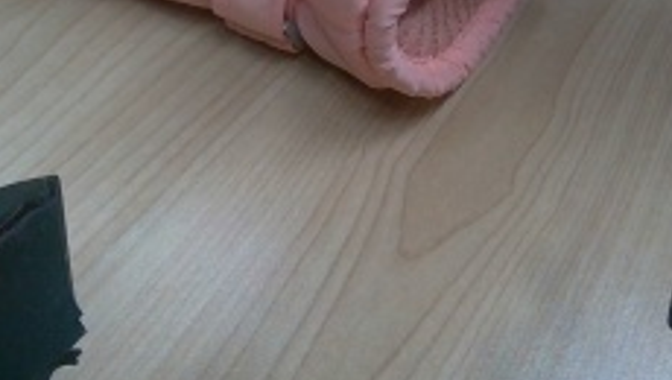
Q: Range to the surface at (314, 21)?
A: 0.157 metres.
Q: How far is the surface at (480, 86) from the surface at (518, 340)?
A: 0.074 metres.
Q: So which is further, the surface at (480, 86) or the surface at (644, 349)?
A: The surface at (480, 86).
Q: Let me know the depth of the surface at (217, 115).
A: 0.157 metres.
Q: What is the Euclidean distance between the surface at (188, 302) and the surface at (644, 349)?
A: 0.090 metres.
